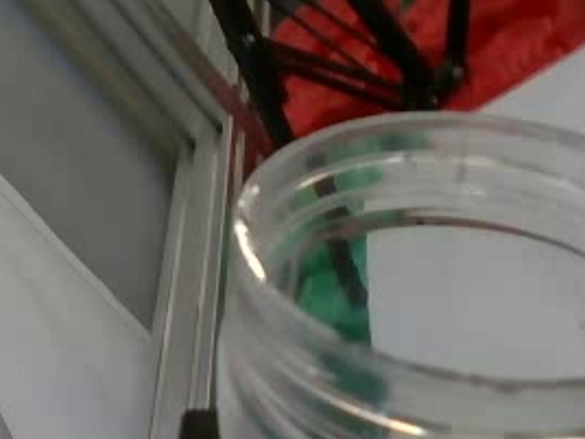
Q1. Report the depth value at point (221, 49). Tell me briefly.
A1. About 133.9 cm from the camera.

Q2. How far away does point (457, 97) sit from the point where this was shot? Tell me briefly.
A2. Maybe 100.6 cm.

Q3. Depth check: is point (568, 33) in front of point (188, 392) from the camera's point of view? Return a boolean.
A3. False

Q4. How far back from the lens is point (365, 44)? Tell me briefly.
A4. Point (365, 44) sits about 118.6 cm away.

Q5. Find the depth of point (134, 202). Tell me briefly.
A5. It's about 108.7 cm away.

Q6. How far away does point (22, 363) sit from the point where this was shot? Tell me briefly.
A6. Estimated at 82.5 cm.

